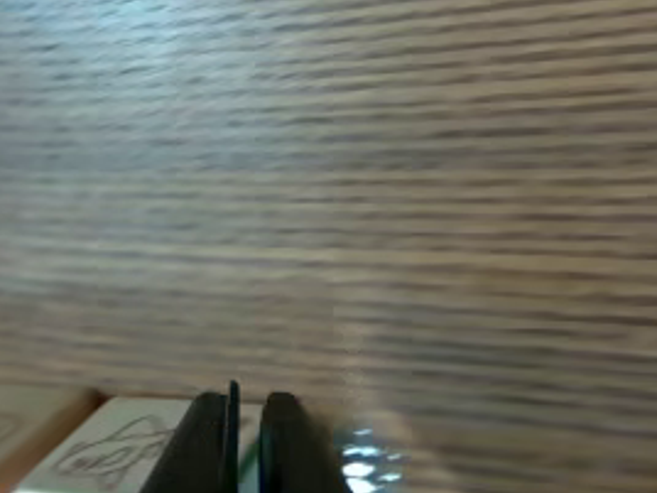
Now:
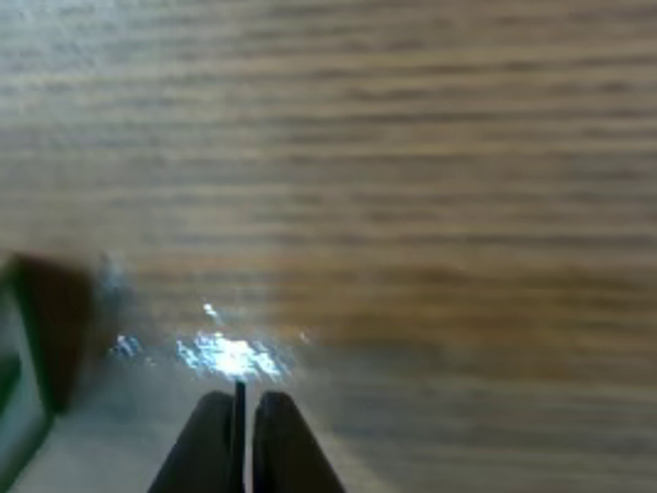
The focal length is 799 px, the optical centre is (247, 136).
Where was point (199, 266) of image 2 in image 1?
[432, 436]
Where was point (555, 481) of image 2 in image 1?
out of view
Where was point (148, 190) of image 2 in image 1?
[389, 362]
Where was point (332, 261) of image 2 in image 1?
[566, 446]
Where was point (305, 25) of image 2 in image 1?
[553, 231]
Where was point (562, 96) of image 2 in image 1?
out of view
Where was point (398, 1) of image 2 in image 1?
[646, 217]
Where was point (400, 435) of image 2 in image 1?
out of view
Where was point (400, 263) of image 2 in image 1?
[636, 456]
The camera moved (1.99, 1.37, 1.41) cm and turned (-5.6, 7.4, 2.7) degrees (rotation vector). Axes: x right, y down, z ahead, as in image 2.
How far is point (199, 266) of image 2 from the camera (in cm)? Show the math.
Same point in image 1: (432, 436)
Lens distortion: small
With the camera's turn undone = (432, 436) rotated by (5.6, -7.4, -2.7) degrees = (333, 338)
Shift in x = 333 - 199 = 134 px
Pixels from centre = 333 - 247 = 86 px
Depth = (focal length * move right - pixels from centre * move ahead) / shift = (799 * 1.99 - 86 * 1.41) / 134 = (1590.01 - 121.26) / 134 = 1468.75 / 134 = 11.0 cm
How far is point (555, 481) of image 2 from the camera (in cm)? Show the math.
Same point in image 1: out of view, so can't triangulate
Depth: about 10.4 cm
